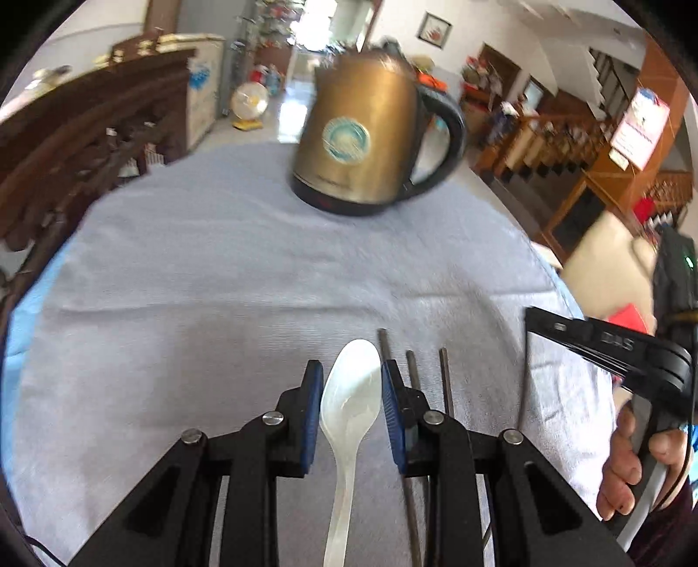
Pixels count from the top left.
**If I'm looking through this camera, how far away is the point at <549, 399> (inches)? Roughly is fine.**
Approx. 10 inches.

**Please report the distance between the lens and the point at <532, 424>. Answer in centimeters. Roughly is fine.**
Approx. 22 centimeters.

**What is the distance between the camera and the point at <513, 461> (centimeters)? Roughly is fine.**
Approx. 5 centimeters.

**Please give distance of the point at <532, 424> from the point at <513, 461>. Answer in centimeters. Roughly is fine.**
Approx. 25 centimeters.

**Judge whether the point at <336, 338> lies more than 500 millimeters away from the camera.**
No.

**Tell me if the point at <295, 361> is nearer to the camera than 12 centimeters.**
No.

